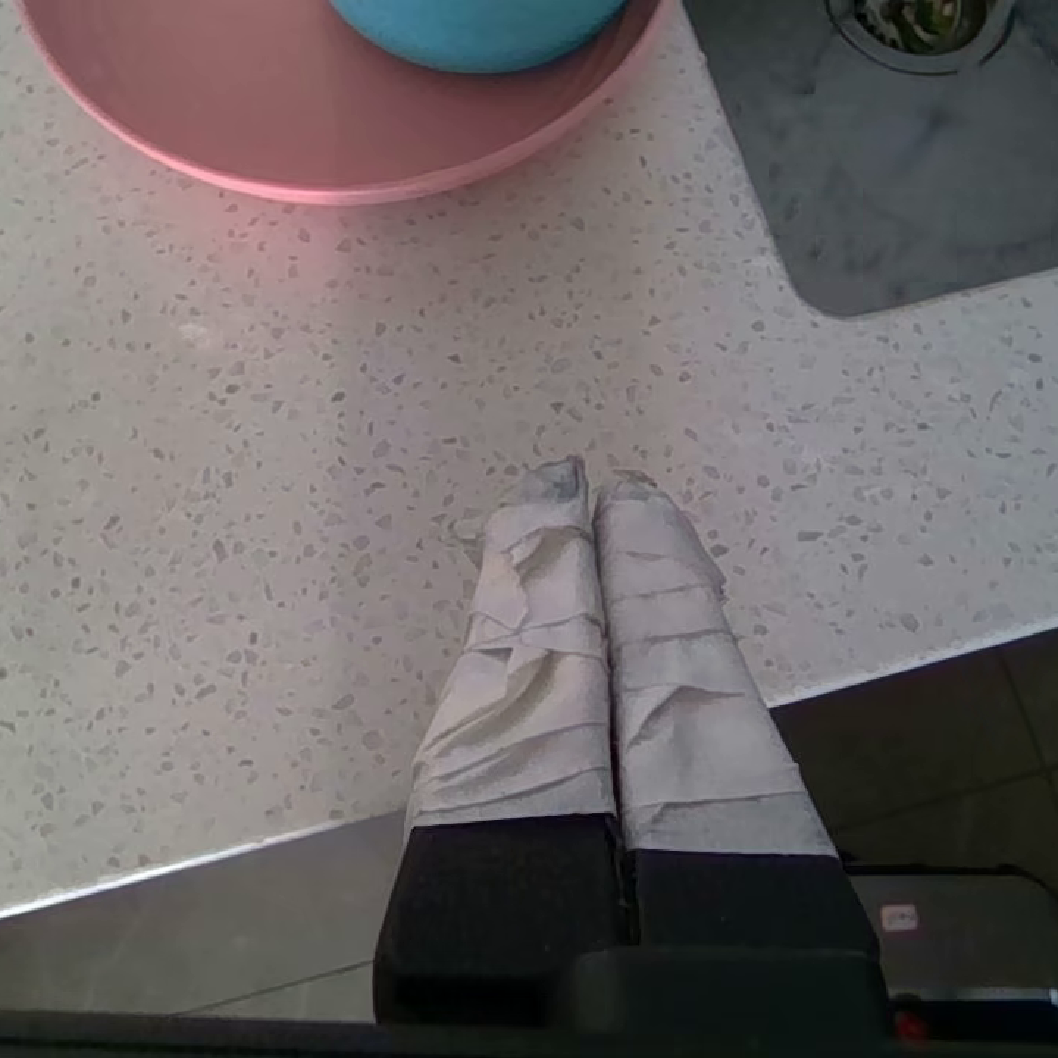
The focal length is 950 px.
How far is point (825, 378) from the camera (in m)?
0.271
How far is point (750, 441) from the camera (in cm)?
26.7
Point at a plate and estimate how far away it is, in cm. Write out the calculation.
Position in the image: (281, 124)
Opposite edges: (78, 103), (601, 103)
Apparent size = 601 - 78 = 523 px
True size ~ 14.7 cm
Distance from the camera = focal length * true size / apparent size = 950 * 14.7 / 523 = 26.7 cm
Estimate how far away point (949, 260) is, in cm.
28.0
